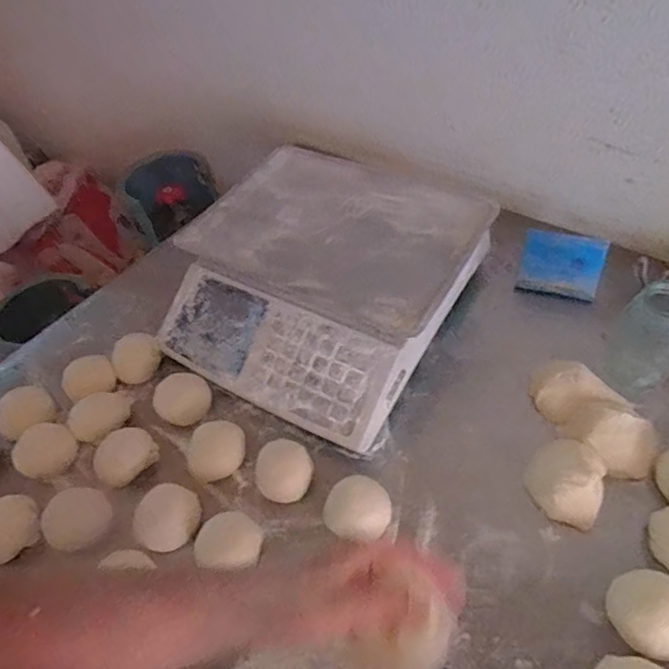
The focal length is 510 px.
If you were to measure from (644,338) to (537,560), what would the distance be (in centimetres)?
23.7

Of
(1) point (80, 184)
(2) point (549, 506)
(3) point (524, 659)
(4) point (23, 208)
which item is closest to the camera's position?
(3) point (524, 659)

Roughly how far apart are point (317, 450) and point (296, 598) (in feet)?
0.89

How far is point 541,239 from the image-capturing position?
652mm

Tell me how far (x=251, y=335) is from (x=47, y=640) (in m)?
0.37

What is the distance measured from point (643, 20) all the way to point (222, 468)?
0.65 meters

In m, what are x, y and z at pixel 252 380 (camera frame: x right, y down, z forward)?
(-0.096, 0.053, 0.596)

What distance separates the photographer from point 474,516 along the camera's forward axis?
50.8cm

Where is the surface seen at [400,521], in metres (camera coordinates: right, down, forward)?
(0.066, 0.186, 0.510)

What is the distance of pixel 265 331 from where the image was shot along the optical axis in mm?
604

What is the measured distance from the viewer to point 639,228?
0.68m

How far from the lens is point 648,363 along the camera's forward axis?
20.01 inches

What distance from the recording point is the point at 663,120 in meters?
0.59

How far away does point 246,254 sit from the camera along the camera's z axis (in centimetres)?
63.3

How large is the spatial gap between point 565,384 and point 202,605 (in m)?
0.43

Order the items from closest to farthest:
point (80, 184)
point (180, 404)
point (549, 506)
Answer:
point (549, 506)
point (180, 404)
point (80, 184)

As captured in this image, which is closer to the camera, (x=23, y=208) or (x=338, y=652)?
(x=338, y=652)

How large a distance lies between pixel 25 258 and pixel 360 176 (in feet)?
3.22

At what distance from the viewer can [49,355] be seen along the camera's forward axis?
70.0cm

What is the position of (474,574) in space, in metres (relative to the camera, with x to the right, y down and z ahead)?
(0.129, 0.221, 0.469)

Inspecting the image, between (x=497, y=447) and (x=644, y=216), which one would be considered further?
(x=644, y=216)

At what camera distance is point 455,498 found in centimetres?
52.1
